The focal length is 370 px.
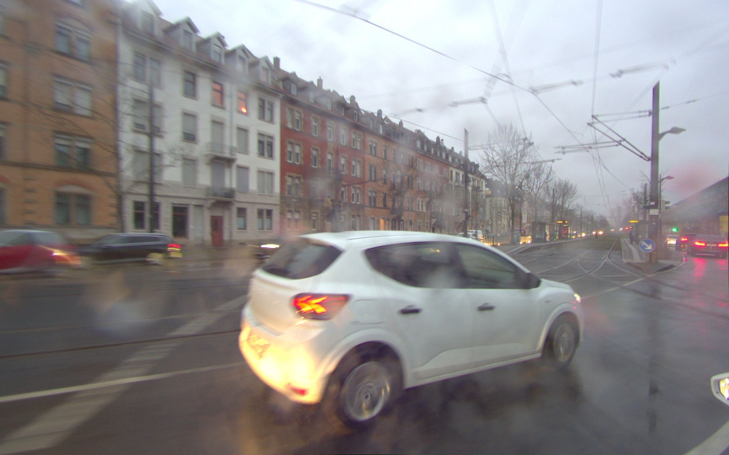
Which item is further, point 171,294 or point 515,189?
point 515,189

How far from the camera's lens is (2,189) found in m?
21.3

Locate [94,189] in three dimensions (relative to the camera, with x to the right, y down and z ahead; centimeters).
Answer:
(-1815, -262, 2490)

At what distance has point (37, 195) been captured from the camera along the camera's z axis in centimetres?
2242

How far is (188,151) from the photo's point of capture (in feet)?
99.9

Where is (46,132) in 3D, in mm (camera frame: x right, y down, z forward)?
(-19534, -5756, 22756)

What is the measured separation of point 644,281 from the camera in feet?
56.8

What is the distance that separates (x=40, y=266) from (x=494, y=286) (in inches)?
563

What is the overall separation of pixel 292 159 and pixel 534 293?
38454 millimetres

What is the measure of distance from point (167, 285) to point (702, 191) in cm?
2077

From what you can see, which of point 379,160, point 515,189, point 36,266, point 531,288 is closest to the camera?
point 531,288

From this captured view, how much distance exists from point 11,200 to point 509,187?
35.9 m

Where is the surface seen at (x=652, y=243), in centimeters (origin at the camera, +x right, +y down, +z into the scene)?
(1311, 57, 1717)

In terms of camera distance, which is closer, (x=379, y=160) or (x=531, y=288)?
(x=531, y=288)

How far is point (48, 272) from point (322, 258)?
14075 mm

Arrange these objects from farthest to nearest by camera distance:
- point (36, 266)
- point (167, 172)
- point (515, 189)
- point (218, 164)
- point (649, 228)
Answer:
point (515, 189) → point (218, 164) → point (167, 172) → point (649, 228) → point (36, 266)

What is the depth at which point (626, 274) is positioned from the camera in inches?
700

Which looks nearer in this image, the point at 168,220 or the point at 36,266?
the point at 36,266

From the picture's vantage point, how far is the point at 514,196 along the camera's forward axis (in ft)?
118

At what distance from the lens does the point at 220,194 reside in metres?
33.0

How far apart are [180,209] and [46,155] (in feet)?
39.1

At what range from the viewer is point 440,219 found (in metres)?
18.7

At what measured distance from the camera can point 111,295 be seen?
27.2 feet
